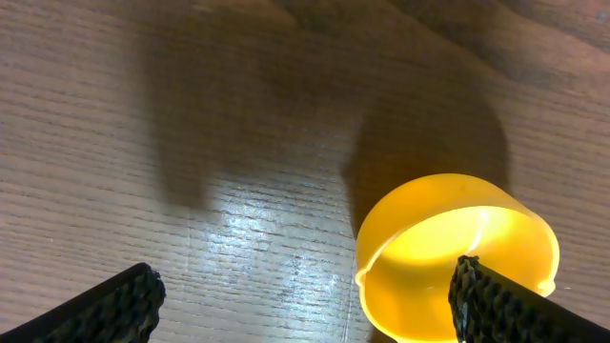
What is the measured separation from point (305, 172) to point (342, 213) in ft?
0.077

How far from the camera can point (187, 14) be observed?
102mm

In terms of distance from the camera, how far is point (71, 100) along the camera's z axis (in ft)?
0.355

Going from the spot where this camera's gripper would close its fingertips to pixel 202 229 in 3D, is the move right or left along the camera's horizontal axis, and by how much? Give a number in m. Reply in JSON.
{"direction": "left", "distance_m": 0.042}

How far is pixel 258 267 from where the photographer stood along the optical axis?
13.3cm

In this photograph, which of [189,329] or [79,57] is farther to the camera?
[189,329]

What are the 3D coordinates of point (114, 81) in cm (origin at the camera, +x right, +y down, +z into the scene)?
(-6.8, -3.2, 10.7)

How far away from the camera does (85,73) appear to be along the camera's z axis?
10.6 centimetres

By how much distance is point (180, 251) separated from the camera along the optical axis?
12.8 cm

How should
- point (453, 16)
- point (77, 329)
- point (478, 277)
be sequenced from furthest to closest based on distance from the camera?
point (453, 16) → point (478, 277) → point (77, 329)

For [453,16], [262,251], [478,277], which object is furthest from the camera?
[262,251]

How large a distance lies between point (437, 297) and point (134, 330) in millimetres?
111

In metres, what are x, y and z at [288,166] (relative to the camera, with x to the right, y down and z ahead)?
(-0.008, -0.002, 0.120)

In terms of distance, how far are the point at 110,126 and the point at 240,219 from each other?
0.059 m

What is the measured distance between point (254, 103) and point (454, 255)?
0.104m

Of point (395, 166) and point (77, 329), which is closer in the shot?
point (77, 329)

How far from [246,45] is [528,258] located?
0.410ft

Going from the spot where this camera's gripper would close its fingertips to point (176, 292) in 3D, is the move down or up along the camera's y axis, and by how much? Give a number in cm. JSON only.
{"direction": "down", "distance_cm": 1.9}

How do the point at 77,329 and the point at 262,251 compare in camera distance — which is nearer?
the point at 77,329

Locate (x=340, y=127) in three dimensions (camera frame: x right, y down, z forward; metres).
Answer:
(0.012, -0.017, 0.116)

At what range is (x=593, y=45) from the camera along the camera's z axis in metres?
0.112

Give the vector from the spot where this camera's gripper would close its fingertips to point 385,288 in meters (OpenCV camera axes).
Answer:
(0.032, 0.013, 0.028)

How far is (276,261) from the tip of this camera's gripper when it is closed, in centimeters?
3.9

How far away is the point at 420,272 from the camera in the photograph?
0.133 metres

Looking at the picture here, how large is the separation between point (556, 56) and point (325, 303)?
13.5 cm

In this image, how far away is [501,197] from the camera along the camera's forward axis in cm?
9.7

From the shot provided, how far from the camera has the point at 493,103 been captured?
117 millimetres
